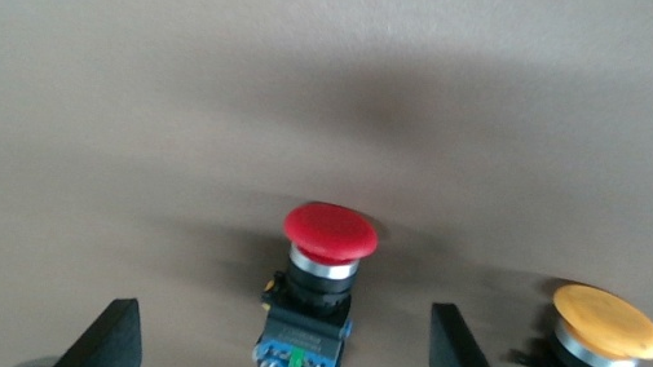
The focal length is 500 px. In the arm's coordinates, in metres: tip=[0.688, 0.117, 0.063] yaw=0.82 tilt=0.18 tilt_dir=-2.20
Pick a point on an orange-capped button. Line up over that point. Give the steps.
Orange-capped button: at (609, 323)
Where the gripper would land: (311, 269)
Gap right in the image: about 0.116 m
Gap up in the image: about -0.020 m
Image right, in the arm's axes = (cos(yaw), sin(yaw)) = (cos(0.82), sin(0.82)) = (0.682, 0.731)
Image up, in the arm's axes = (-sin(yaw), cos(yaw)) = (-0.731, 0.682)
Move = gap right * image right + gap up * image up = 0.116 * (0.682, 0.731) + (-0.020) * (-0.731, 0.682) = (0.094, 0.071) m
Goal = tip + move = (0.688, 0.117) + (0.094, 0.071) = (0.782, 0.188) m
Distance to move = sqrt(0.094^2 + 0.071^2) = 0.118 m
Lined up before the move (within 0.02 m)? 0.118 >= 0.02, so no
